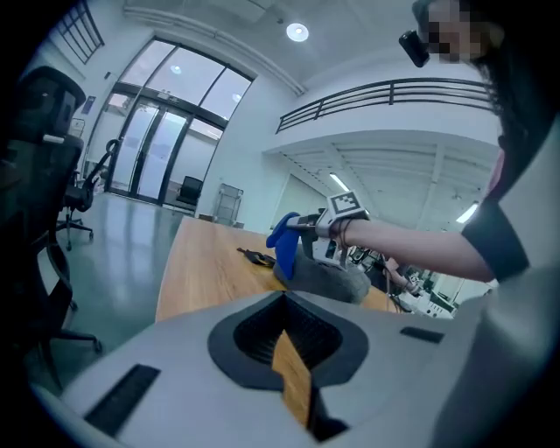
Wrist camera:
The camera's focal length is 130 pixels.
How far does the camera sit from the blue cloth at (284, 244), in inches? 13.8 inches
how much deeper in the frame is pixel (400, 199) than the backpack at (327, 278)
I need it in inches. 108.9 inches
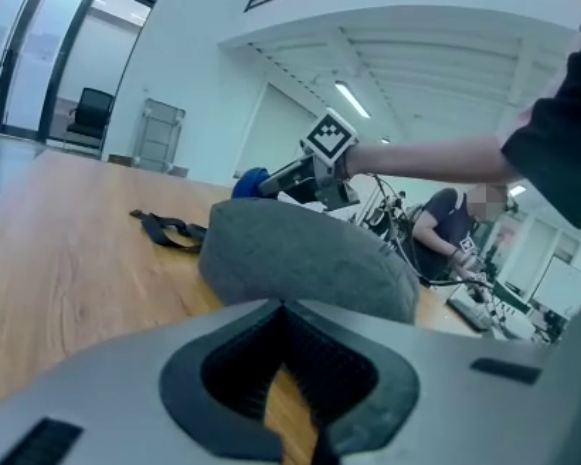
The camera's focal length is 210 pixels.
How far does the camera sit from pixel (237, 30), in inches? 87.5 inches
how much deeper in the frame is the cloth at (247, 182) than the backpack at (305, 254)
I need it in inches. 5.7 inches
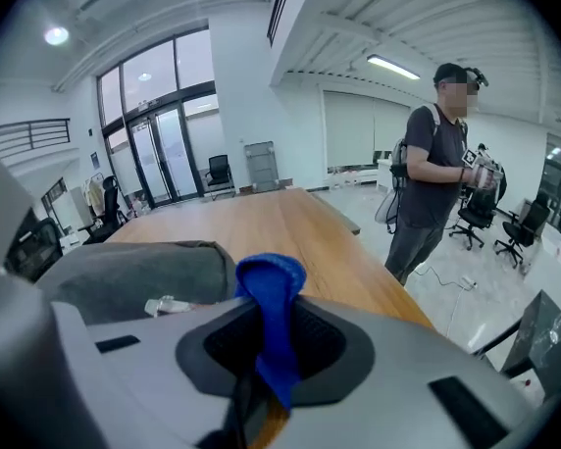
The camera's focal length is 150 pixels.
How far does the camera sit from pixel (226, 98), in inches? 99.9 inches
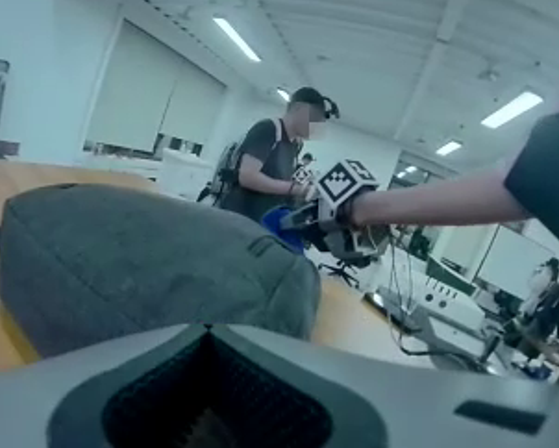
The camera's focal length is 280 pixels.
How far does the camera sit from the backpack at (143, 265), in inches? 7.0 inches
